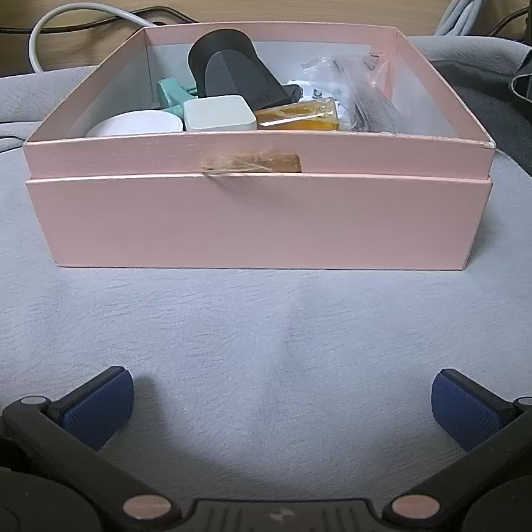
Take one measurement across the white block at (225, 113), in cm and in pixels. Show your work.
Real size ≈ 3.6 cm
Edge pixels: (183, 116), (253, 112)
Size in the image = √((253 − 183)² + (116 − 112)²) = 70 px
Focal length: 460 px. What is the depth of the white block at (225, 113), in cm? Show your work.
Depth = focal length × real size ÷ size in the image = 460 × 3.6 ÷ 70 = 23.7 cm
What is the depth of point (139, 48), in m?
0.296
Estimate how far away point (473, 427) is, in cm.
10.6
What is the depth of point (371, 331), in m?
0.180
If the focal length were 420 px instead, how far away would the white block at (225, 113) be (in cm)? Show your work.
Depth = focal length × real size ÷ size in the image = 420 × 3.6 ÷ 70 = 21.6 cm
